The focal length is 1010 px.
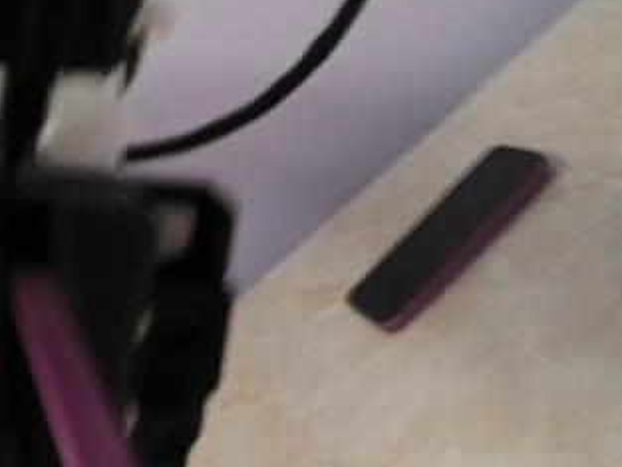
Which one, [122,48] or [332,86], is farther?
[332,86]

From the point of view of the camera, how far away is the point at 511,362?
517mm

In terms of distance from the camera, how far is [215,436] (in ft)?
2.154

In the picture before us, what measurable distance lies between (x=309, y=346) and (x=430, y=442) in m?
0.167

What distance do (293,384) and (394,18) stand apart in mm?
322

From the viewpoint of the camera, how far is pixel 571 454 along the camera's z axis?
1.450 feet

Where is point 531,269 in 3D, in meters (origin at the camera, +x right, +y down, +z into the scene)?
(0.124, 0.020, 0.566)

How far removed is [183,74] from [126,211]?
1.946ft

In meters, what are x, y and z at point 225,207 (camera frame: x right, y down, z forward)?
(-0.019, -0.006, 0.223)

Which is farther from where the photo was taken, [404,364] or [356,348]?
[356,348]

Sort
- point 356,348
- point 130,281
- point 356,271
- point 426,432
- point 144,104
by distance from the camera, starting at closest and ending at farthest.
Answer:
point 130,281 → point 426,432 → point 356,348 → point 356,271 → point 144,104

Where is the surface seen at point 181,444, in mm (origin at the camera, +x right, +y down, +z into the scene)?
(-29, 47, 223)

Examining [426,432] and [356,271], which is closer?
[426,432]

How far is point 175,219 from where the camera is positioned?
0.216 m

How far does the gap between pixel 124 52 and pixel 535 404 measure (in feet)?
1.137

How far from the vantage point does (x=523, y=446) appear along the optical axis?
1.526 feet

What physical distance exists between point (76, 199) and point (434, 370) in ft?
1.277

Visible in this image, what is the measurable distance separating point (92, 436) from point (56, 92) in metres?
0.100

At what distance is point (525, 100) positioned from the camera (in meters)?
0.719

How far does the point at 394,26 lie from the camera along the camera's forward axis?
80.5 centimetres

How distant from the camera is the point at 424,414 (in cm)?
53.3

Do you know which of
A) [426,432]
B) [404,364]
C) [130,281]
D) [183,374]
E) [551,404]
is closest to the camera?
[130,281]

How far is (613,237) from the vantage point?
0.537 metres
